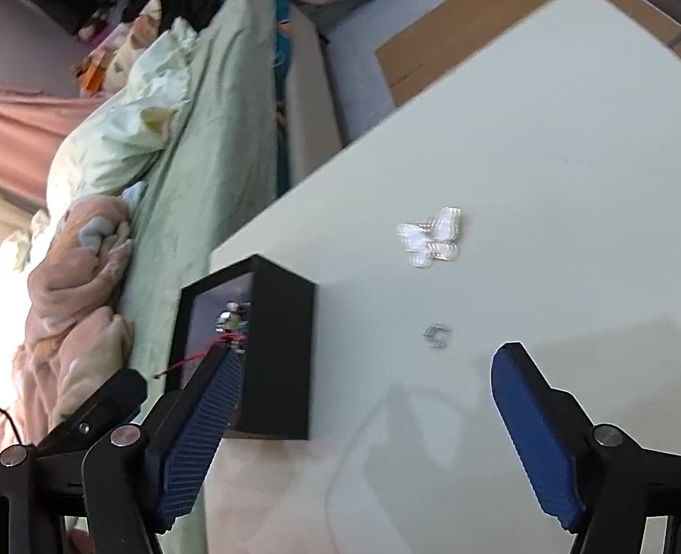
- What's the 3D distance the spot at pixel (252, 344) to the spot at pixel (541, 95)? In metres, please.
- about 0.235 metres
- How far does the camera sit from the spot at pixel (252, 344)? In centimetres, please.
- about 24.9 centimetres
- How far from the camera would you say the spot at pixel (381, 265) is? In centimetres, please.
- about 27.2 centimetres
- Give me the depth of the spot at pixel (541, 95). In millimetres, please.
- about 223 millimetres
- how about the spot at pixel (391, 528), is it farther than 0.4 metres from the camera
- no
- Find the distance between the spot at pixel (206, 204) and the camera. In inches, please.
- about 21.0 inches
